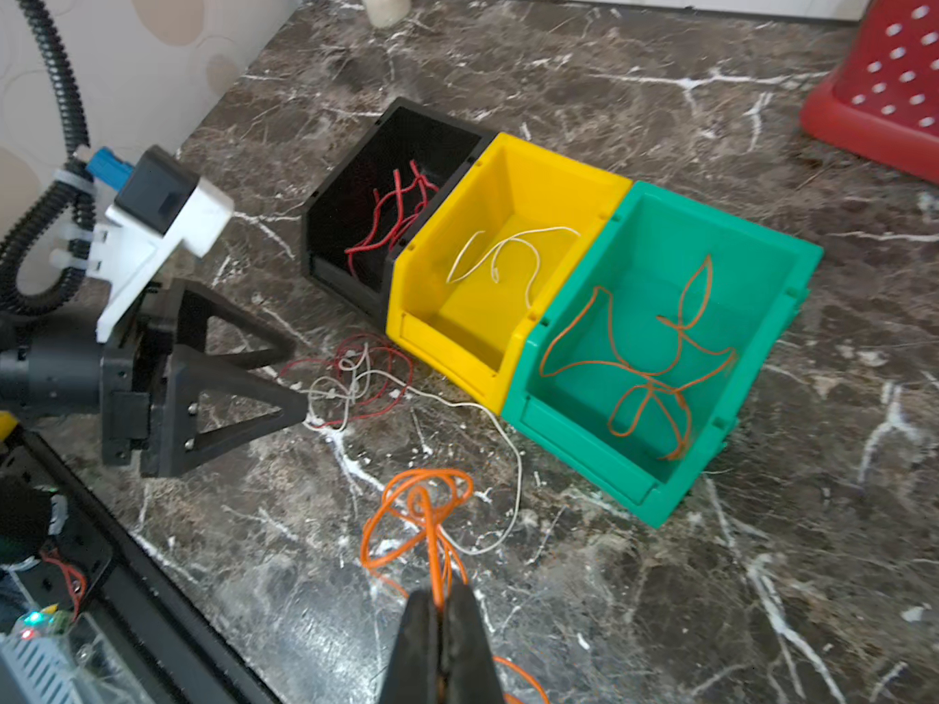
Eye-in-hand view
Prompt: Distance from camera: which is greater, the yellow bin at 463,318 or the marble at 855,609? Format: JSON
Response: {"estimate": "yellow bin"}

